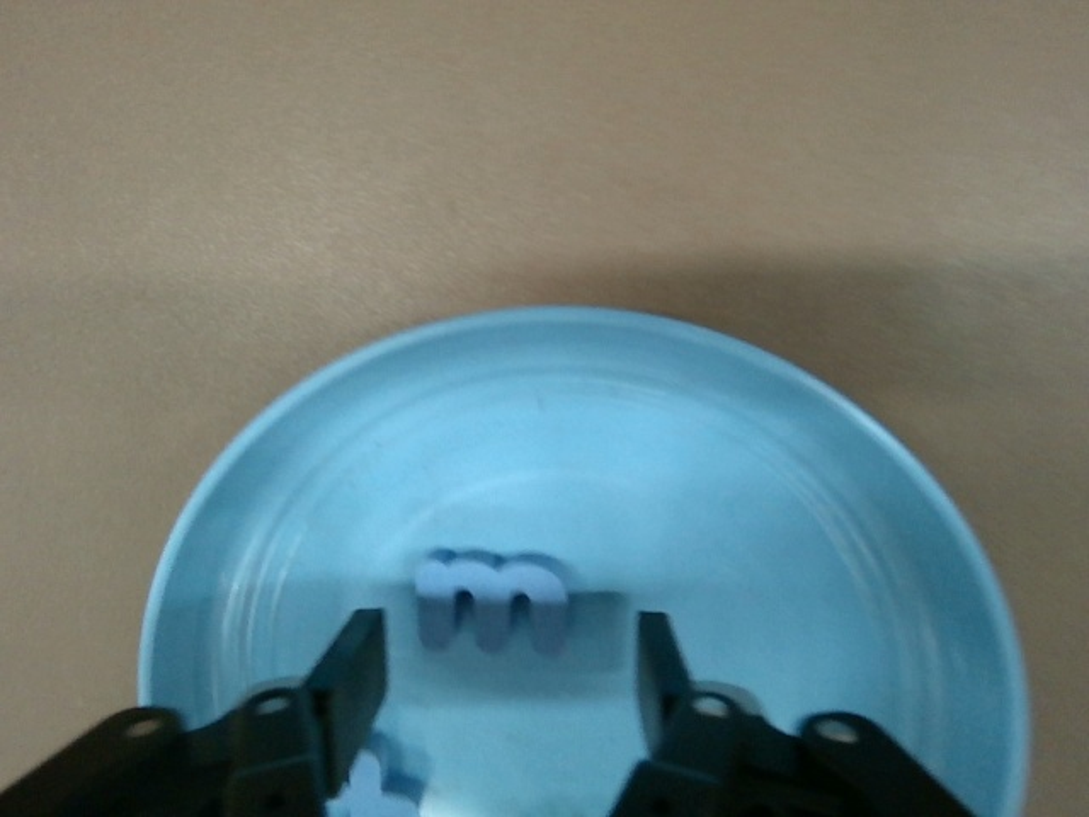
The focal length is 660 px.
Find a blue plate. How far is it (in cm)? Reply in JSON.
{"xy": [701, 484], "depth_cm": 15.8}
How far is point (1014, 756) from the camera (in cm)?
13.9
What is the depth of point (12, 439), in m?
0.18
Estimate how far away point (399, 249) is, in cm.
15.8
